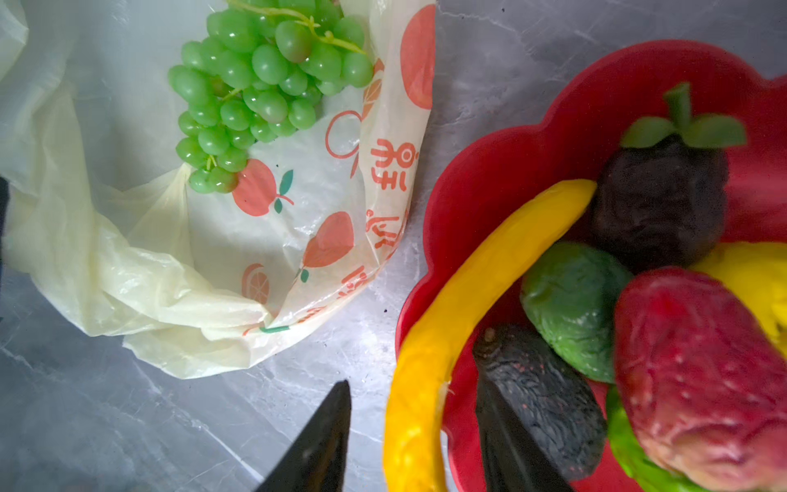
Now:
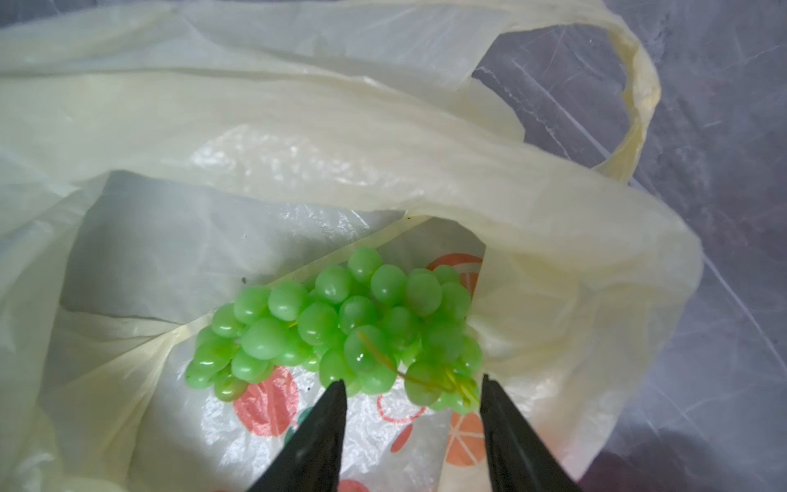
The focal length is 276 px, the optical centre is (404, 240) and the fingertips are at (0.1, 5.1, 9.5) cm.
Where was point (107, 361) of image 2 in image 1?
[151, 206]
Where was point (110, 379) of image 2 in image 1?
[158, 216]
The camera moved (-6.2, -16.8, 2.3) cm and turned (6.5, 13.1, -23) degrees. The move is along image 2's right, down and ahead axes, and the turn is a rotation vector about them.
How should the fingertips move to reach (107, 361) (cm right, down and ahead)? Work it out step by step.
Same point in image 1: (151, 206)
Lens distortion: small
Corrected for the turn = (151, 206) rotated by (-6.5, -13.1, 23) degrees = (56, 98)
Parallax in y = 98 − 361 = -263 px
Pixels from centre = 98 − 240 = -142 px
Depth = (focal length × move down − pixels from centre × move ahead) / parallax = (276 × (-16.8) − (-142) × 2.3) / (-263) = (-4636.8 − (-326.6)) / (-263) = -4310.2 / (-263) = 16.4 cm
Right of the camera ≈ -17.8 cm
Down from the camera ≈ 6.7 cm
From the fingertips = (right, down, depth) − fingertips = (-17.8, 6.7, 16.4) − (0.1, 5.1, 9.5) = (-17.9, 1.6, 6.9) cm
Between the fingers? no
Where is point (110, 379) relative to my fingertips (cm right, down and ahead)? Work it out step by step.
Same point in image 1: (158, 216)
Lens distortion: small
Corrected for the turn = (158, 216) rotated by (-6.5, -13.1, 23) degrees = (58, 113)
Parallax in y = 113 − 379 = -266 px
Pixels from centre = 113 − 240 = -127 px
Depth = (focal length × move down − pixels from centre × move ahead) / parallax = (276 × (-16.8) − (-127) × 2.3) / (-266) = (-4636.8 − (-292.1)) / (-266) = -4344.7 / (-266) = 16.3 cm
Right of the camera ≈ -17.5 cm
Down from the camera ≈ 7.7 cm
From the fingertips = (right, down, depth) − fingertips = (-17.5, 7.7, 16.3) − (0.1, 5.1, 9.5) = (-17.6, 2.6, 6.8) cm
Between the fingers? no
